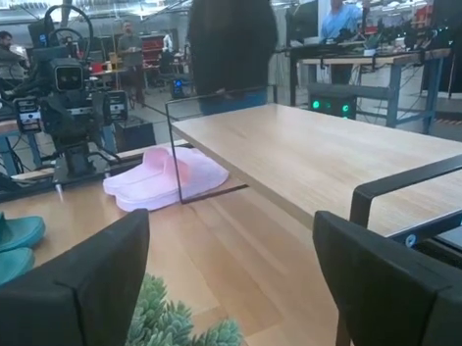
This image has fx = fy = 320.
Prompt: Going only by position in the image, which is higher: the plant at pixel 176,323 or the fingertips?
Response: The fingertips

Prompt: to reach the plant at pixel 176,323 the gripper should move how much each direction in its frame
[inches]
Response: Left by 1.0 inches / down by 3.0 inches / forward by 1.3 inches

